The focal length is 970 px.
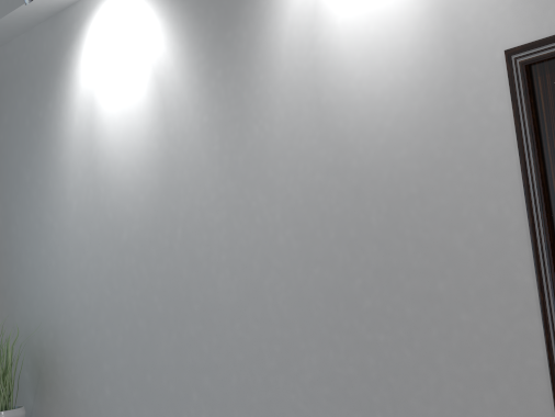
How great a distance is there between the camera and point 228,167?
16.6ft

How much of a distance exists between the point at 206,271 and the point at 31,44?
2.40 meters

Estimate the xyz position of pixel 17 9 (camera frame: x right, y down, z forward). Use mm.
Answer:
(-1670, -1277, 6134)

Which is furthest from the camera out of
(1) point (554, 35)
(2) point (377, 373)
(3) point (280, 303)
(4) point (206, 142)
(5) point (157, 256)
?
(5) point (157, 256)

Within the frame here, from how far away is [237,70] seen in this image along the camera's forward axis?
500 centimetres

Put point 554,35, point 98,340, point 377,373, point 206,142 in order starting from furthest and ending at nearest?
point 98,340 → point 206,142 → point 377,373 → point 554,35

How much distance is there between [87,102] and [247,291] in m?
1.87

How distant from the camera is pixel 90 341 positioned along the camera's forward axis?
611cm

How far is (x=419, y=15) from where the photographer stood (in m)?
4.13

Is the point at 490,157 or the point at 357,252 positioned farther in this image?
the point at 357,252

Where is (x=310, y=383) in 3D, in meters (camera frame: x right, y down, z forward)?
(0.16, 0.83, 4.66)

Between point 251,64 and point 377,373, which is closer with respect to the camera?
point 377,373

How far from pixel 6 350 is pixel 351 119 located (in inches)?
132

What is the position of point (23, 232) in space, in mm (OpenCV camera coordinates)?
(-1781, 166, 6735)

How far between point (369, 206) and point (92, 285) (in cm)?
238

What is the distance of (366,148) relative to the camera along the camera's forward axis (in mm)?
4365

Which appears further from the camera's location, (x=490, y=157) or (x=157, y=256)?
(x=157, y=256)

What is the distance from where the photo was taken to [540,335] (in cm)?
375

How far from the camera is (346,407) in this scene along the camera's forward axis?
4.50m

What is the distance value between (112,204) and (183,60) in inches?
42.7

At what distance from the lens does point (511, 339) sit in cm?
384

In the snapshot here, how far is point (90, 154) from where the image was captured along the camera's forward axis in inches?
239

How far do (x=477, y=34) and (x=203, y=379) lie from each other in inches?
95.3
